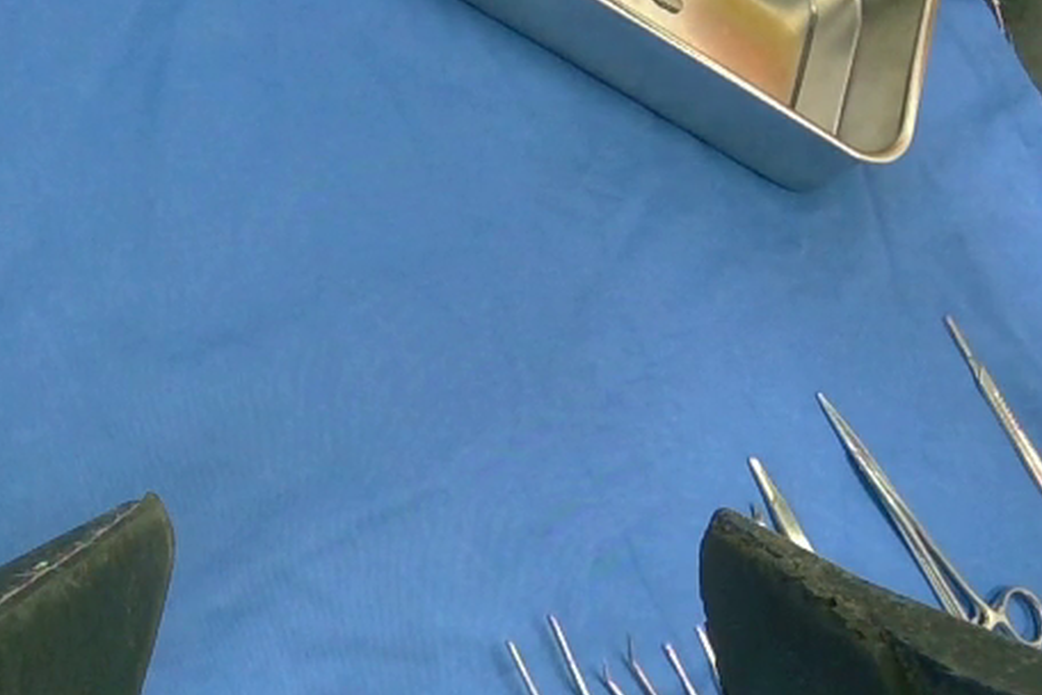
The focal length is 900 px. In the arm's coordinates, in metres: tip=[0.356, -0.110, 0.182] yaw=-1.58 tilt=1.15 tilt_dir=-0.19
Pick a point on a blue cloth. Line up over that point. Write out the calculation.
Blue cloth: pixel (133, 184)
Where the gripper would land: (256, 584)
Gap right in the picture ≈ -0.049 m
Gap up in the picture ≈ 0.136 m
Picture right, in the arm's axes = (cos(yaw), sin(yaw)) = (cos(-1.58), sin(-1.58)) = (-0.009, -1.000)
Picture up, in the arm's axes = (-sin(yaw), cos(yaw)) = (1.000, -0.009)
Move = gap right · picture right + gap up · picture up = -0.049 · (-0.009, -1.000) + 0.136 · (1.000, -0.009) = (0.136, 0.048) m
Goal = tip + move = (0.356, -0.110) + (0.136, 0.048) = (0.492, -0.062) m
Distance to move = √(0.136² + 0.048²) = 0.144 m
Lined up to begin with (within 0.02 m)? 0.144 ≥ 0.02, so no
